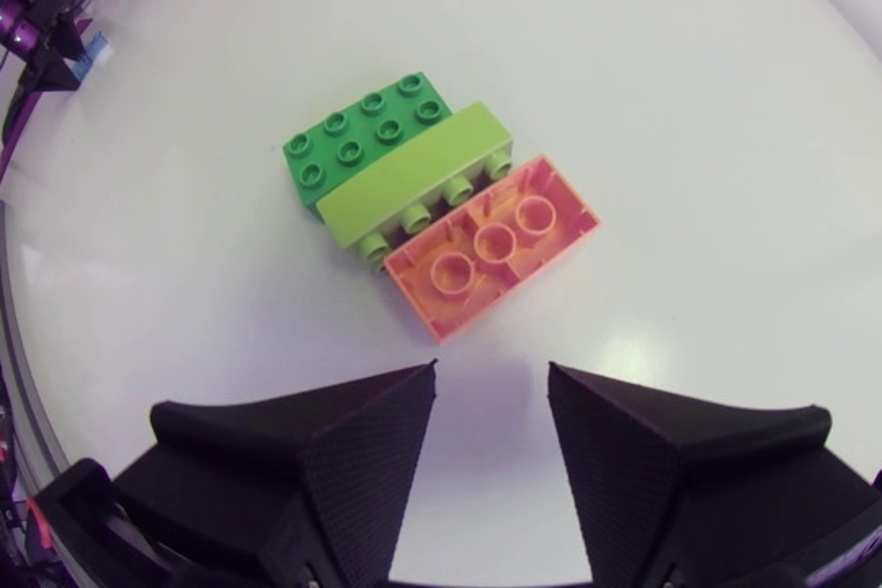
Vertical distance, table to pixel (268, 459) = 3 inches
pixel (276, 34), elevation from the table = 0 inches
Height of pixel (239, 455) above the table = 3 inches
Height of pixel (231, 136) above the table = 0 inches
